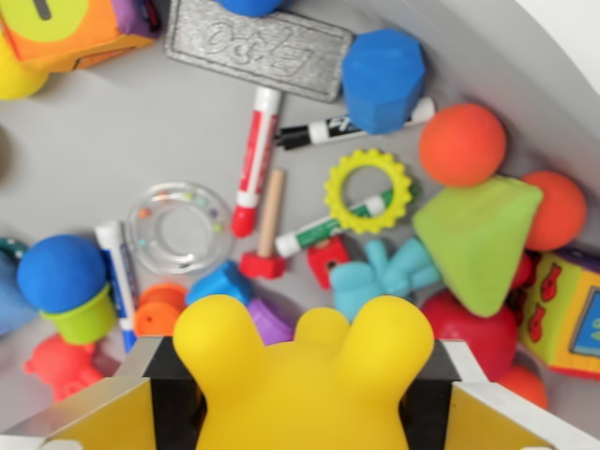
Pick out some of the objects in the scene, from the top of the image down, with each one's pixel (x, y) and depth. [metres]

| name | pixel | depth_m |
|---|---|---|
| silver metal plate | [289, 52] | 0.338 |
| blue hexagonal prism block | [383, 71] | 0.312 |
| red marker | [267, 100] | 0.355 |
| black marker | [338, 127] | 0.361 |
| orange ball | [462, 144] | 0.328 |
| yellow gear ring | [401, 183] | 0.367 |
| orange ball | [561, 215] | 0.340 |
| blue marker | [110, 235] | 0.390 |
| green pyramid block | [475, 236] | 0.321 |
| toy hammer | [263, 262] | 0.378 |
| blue ball | [60, 274] | 0.357 |
| blue ball | [15, 311] | 0.375 |
| orange ball | [521, 381] | 0.395 |

